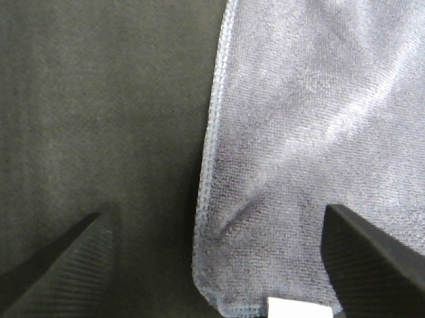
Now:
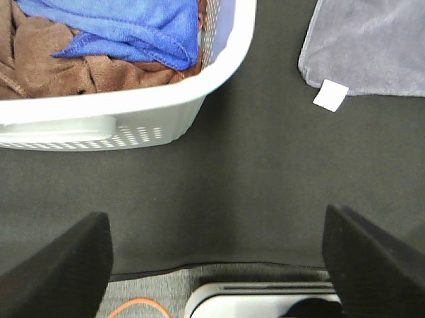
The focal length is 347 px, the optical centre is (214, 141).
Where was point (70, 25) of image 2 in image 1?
out of view
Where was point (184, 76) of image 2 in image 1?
out of view
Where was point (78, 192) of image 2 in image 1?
out of view
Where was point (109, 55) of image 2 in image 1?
out of view
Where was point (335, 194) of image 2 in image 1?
out of view
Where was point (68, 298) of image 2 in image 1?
on the gripper
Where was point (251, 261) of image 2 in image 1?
out of view
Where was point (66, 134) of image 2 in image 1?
out of view
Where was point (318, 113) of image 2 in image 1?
out of view
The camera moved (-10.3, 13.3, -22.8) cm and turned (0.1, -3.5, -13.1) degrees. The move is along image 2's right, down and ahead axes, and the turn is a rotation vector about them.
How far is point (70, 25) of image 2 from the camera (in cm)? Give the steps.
Match in image 1: out of view, so can't triangulate
Depth: about 29.1 cm
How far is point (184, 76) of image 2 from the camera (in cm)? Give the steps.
Match in image 1: out of view, so can't triangulate
Depth: about 30.7 cm
